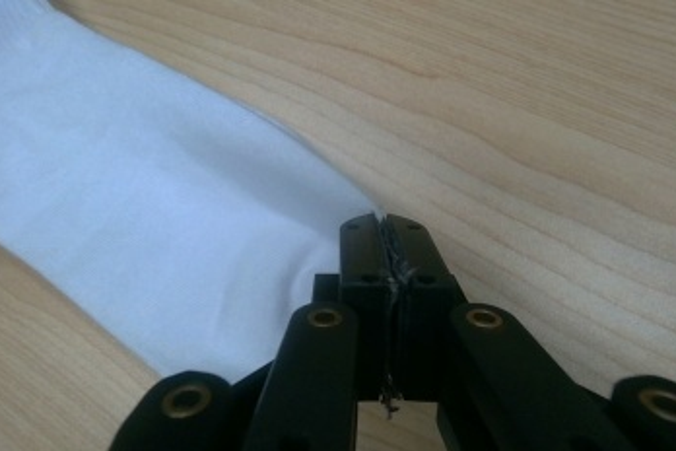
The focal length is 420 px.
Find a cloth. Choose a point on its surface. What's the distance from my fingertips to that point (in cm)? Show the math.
Where the fingertips would meet: pixel (370, 257), depth ≈ 11.2 cm
Cloth: pixel (156, 197), depth ≈ 14.2 cm
Forward = object depth − fingertip depth = 14.2 − 11.2 = 3.0 cm
Right of the fingertips ≈ -7.0 cm
Down from the fingertips ≈ -1.8 cm
Distance = √(forward² + right² + down²) = √(3.0² + (-7.0)² + (-1.8)²) = 7.8 cm
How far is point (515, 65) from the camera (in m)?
0.15
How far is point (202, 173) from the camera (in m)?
0.14
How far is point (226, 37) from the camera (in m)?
0.17
